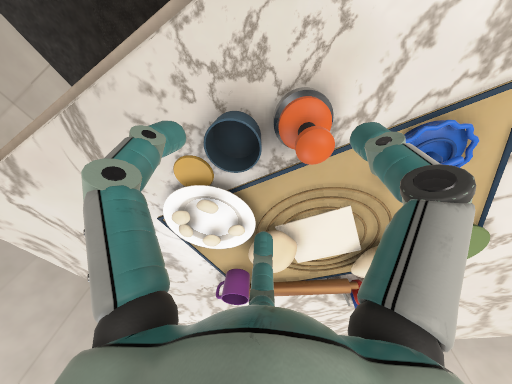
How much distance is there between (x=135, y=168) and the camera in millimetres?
73

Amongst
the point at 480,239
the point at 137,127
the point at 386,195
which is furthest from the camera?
the point at 480,239

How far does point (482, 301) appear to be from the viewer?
2.186 ft

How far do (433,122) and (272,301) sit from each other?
0.358 meters

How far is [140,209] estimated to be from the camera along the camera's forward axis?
0.206 ft

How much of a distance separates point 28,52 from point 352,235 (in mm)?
1609

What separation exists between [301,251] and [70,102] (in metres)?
0.578

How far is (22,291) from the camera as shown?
116.8 centimetres

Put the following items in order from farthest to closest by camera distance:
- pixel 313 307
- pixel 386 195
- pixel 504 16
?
pixel 313 307, pixel 386 195, pixel 504 16

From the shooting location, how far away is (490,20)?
216mm

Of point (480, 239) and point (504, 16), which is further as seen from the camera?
point (480, 239)

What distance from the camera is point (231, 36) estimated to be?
9.30 inches

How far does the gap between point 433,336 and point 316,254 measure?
512mm

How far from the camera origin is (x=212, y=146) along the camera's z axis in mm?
309

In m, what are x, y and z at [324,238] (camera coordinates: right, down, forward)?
(0.177, 0.120, 0.468)

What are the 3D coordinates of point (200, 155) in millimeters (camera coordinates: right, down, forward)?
(-106, -70, 347)

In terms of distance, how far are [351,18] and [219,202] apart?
1.183 feet

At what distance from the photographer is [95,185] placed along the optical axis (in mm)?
60

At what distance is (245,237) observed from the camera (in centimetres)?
46.7

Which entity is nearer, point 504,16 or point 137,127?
point 137,127

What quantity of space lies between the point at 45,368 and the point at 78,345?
169 millimetres

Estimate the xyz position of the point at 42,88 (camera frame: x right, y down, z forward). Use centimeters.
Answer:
(-114.6, -55.6, 97.2)

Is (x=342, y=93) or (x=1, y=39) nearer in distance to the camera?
(x=342, y=93)
